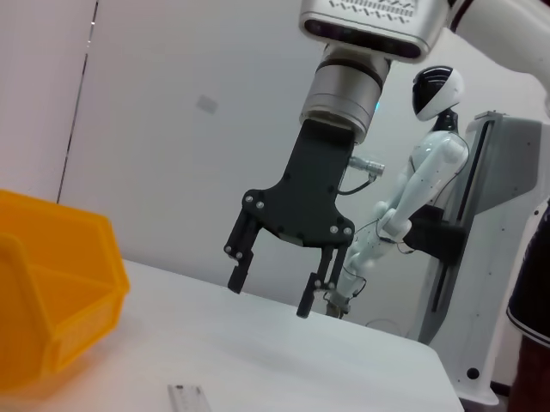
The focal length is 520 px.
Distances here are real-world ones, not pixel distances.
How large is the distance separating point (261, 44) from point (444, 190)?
138.8 cm

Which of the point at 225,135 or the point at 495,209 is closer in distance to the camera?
the point at 225,135

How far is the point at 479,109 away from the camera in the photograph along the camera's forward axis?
2456 millimetres

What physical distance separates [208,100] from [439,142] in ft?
3.985

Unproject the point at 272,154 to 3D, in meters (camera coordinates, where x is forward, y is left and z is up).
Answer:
(0.794, -0.006, 0.083)

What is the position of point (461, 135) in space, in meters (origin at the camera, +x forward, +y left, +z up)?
(2.308, -0.843, 0.321)

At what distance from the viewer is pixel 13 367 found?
355mm

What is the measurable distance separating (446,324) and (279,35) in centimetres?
150.3

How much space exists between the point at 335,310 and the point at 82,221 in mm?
1651

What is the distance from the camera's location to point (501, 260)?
1.883 meters

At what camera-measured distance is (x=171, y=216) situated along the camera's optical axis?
2.660ft

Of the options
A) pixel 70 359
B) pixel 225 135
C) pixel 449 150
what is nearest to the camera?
pixel 70 359

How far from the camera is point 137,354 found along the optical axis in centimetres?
48.5

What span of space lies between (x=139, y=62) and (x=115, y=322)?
466 millimetres

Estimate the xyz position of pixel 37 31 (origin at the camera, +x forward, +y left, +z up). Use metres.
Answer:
(0.677, 0.297, 0.228)

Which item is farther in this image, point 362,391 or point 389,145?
point 389,145

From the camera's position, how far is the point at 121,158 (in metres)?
0.808

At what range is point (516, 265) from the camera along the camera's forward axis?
6.148 feet

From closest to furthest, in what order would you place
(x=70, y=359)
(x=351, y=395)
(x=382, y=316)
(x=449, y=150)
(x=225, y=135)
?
(x=70, y=359), (x=351, y=395), (x=225, y=135), (x=449, y=150), (x=382, y=316)

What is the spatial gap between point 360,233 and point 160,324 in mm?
1520

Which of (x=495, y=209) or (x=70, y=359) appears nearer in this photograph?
(x=70, y=359)

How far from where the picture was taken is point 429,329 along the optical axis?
199.5cm

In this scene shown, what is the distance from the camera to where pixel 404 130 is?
236.7 cm
